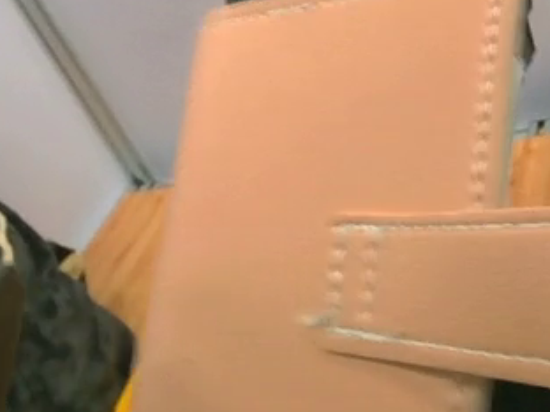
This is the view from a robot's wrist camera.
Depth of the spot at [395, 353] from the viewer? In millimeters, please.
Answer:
109 mm
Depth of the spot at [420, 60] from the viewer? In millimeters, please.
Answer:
120 mm
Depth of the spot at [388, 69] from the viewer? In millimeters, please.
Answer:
123 mm
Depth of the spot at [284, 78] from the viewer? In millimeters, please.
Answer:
135 mm
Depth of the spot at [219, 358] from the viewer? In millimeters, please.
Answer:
135 mm
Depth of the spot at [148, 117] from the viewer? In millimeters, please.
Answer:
1186 mm
